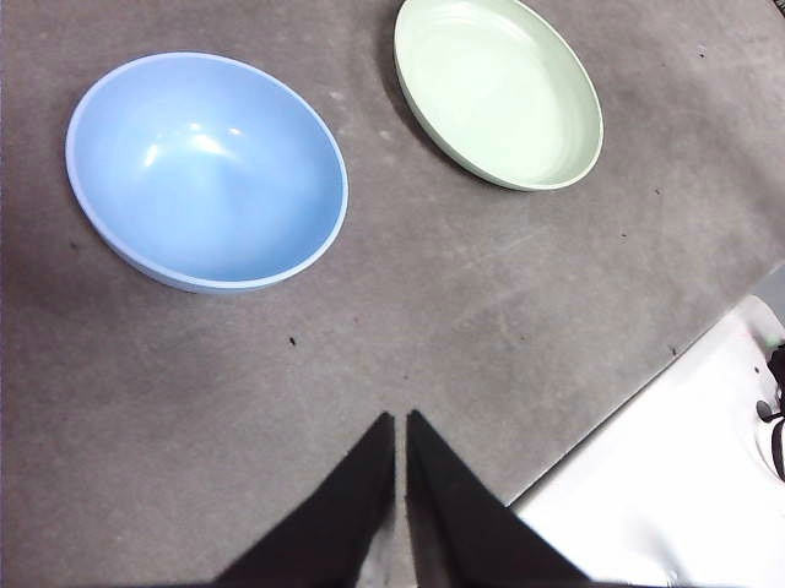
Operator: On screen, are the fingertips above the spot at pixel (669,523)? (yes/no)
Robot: Yes.
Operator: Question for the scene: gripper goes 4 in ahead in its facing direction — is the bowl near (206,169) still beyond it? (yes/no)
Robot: Yes.
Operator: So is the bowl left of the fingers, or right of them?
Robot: Left.
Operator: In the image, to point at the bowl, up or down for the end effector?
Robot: Up.
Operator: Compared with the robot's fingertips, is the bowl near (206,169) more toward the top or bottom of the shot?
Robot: Top.
